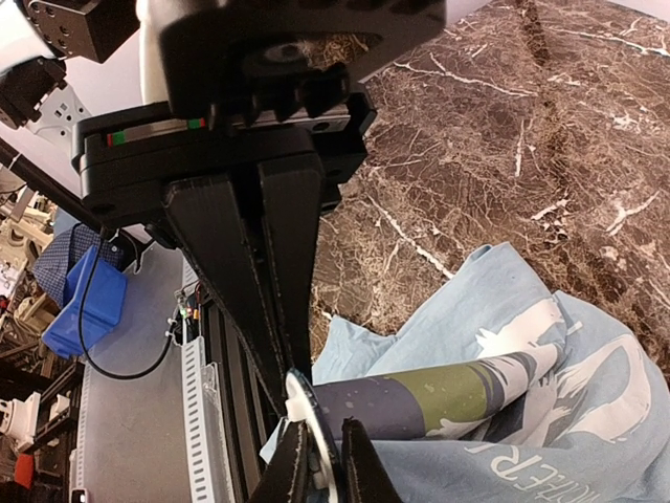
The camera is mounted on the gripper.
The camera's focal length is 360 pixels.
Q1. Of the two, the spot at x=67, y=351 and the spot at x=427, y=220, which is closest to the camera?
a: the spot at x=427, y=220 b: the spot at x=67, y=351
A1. a

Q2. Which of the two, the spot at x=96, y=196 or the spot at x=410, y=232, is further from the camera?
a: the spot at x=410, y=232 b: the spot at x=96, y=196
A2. a

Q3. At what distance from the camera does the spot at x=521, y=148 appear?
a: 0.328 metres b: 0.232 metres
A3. a

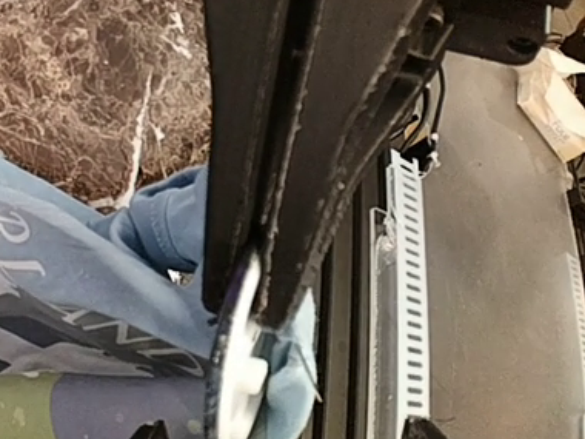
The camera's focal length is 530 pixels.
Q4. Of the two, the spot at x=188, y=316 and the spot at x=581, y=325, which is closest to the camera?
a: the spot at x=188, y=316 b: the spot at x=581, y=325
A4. a

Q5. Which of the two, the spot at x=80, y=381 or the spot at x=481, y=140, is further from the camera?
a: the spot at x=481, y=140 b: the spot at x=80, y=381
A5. a

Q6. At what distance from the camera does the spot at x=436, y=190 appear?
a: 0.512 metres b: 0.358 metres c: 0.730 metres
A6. a

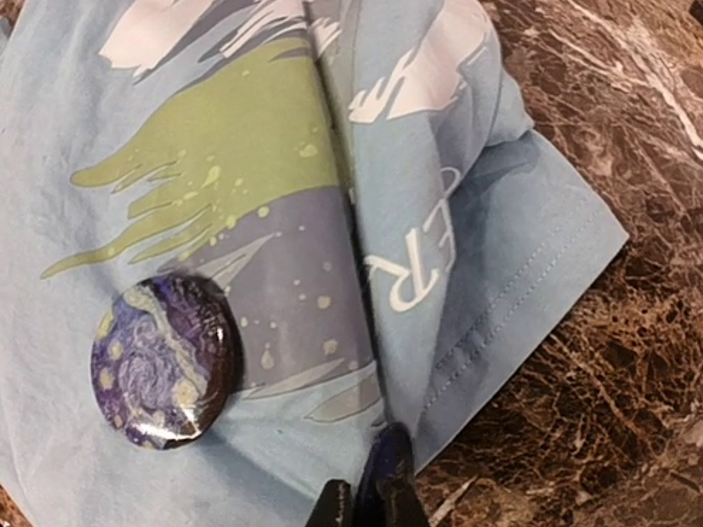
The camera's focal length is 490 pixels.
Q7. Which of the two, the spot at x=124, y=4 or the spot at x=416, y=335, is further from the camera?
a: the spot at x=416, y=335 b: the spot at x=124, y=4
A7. b

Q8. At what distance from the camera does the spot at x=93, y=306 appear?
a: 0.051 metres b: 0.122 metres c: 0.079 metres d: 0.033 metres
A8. b

